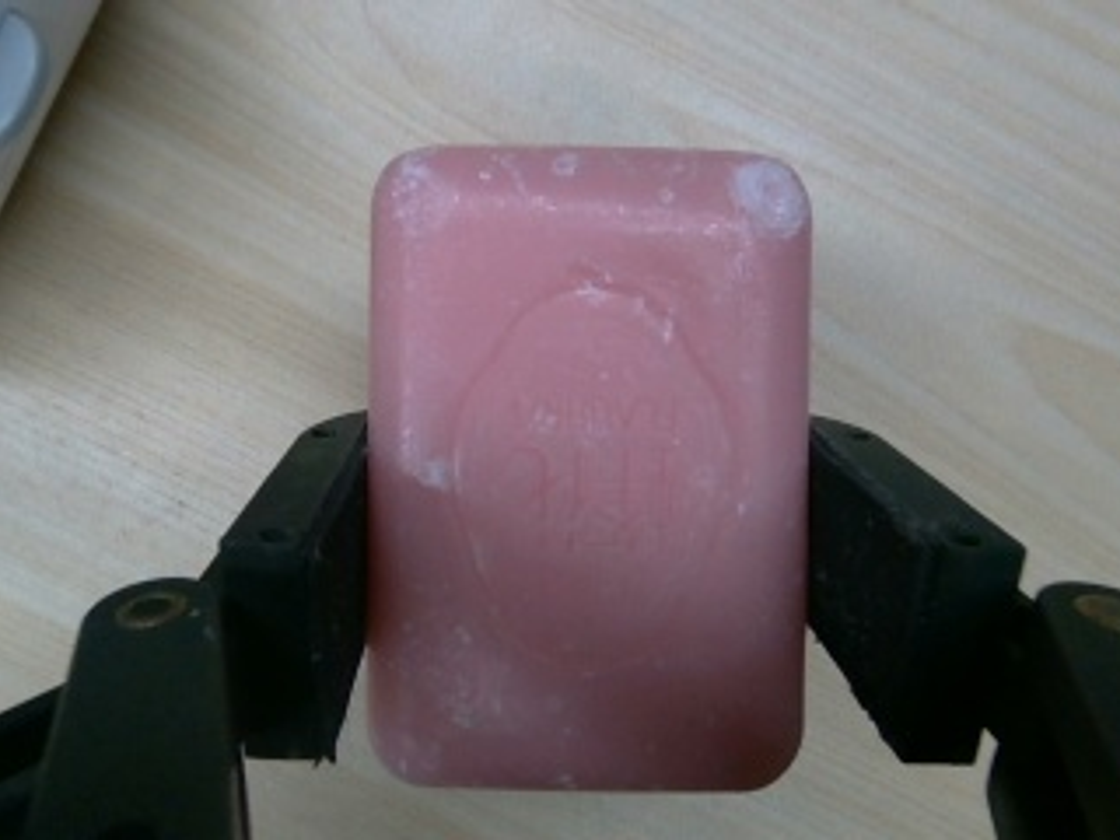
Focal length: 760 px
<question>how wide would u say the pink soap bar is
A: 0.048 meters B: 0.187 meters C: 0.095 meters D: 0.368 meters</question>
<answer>A</answer>
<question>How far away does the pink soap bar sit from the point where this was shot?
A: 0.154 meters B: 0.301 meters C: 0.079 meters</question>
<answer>C</answer>
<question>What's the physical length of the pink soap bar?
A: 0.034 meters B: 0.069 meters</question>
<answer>B</answer>
